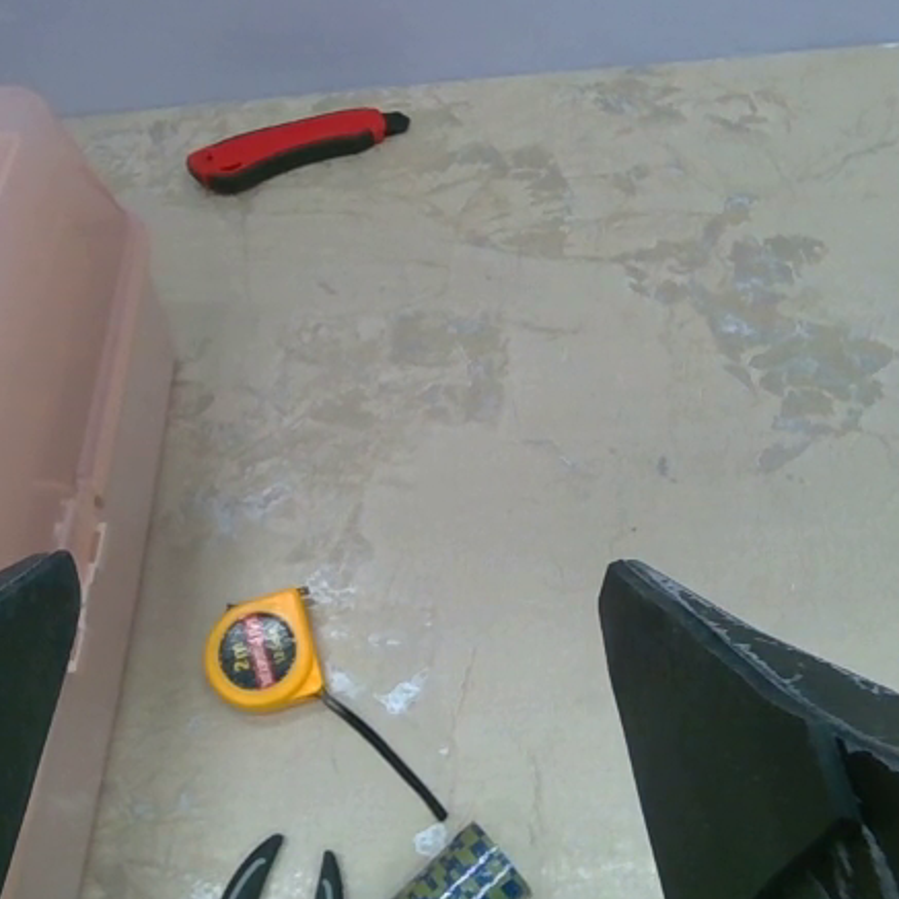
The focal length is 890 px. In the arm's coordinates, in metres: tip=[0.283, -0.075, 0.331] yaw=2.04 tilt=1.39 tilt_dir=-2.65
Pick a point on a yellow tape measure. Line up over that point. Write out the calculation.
Yellow tape measure: pixel (264, 649)
Where the gripper would land: (437, 827)
Gap right in the picture: about -0.085 m
Gap up in the picture: about 0.081 m
Picture right, in the arm's axes = (cos(yaw), sin(yaw)) = (cos(2.04), sin(2.04)) = (-0.452, 0.892)
Picture up, in the arm's axes = (-sin(yaw), cos(yaw)) = (-0.892, -0.452)
Move = gap right * picture right + gap up * picture up = -0.085 * (-0.452, 0.892) + 0.081 * (-0.892, -0.452) = (-0.034, -0.112) m
Target = tip + move = (0.283, -0.075) + (-0.034, -0.112) = (0.249, -0.187) m
Distance to move = sqrt((-0.034)^2 + (-0.112)^2) = 0.117 m
Already lined up (within 0.02 m)? 0.117 >= 0.02, so no
